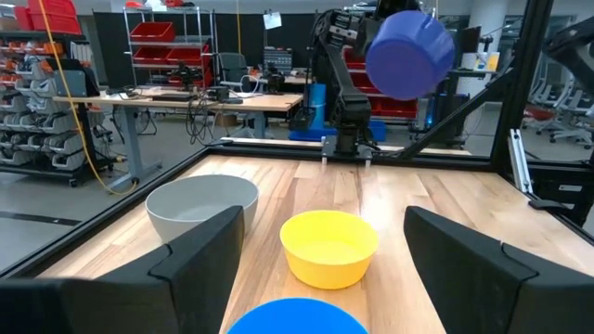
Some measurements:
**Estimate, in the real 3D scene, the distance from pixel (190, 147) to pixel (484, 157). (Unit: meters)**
3.29 m

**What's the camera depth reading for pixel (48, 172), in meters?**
2.57 m

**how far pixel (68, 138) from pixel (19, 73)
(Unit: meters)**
0.59 m

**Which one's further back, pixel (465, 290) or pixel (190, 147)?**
pixel (190, 147)

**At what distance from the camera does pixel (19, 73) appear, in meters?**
2.40 m

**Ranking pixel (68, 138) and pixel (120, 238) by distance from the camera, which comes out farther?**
pixel (68, 138)

